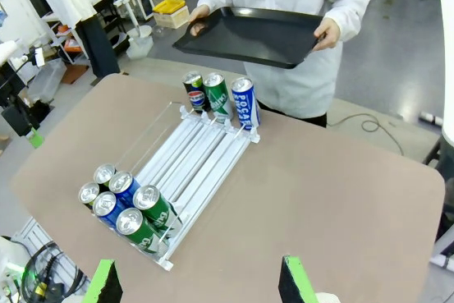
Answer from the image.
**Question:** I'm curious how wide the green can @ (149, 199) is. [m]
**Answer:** About 0.048 meters across.

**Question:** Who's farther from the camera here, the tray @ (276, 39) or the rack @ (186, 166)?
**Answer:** Looks like the rack.

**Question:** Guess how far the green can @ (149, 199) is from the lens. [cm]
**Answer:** Somewhere near 52.0 centimeters.

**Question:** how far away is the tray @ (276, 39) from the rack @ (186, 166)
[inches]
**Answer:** roughly 14.5 inches

